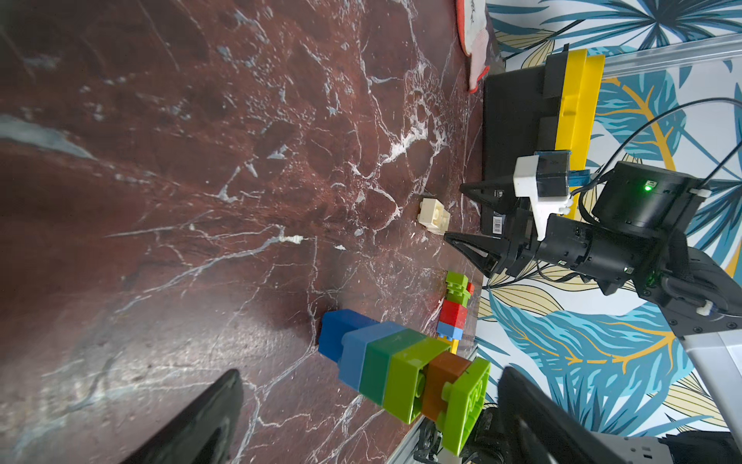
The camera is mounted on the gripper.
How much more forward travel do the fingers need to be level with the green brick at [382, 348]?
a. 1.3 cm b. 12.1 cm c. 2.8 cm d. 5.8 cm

d

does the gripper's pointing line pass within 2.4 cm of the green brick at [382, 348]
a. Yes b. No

b

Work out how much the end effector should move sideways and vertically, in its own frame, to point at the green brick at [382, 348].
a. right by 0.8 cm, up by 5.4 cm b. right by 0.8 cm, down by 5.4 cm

b

